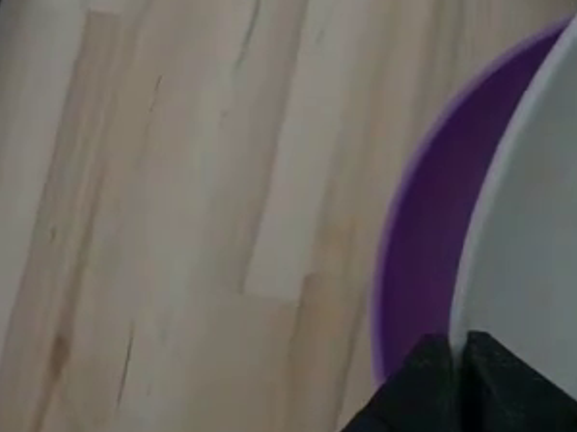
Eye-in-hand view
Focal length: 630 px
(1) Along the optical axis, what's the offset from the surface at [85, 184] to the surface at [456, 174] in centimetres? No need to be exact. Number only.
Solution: -10
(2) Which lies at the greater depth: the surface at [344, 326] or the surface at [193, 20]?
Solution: surface at [193, 20]
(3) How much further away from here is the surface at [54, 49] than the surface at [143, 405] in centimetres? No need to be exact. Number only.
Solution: 4
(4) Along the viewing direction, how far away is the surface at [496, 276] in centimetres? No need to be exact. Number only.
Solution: 11
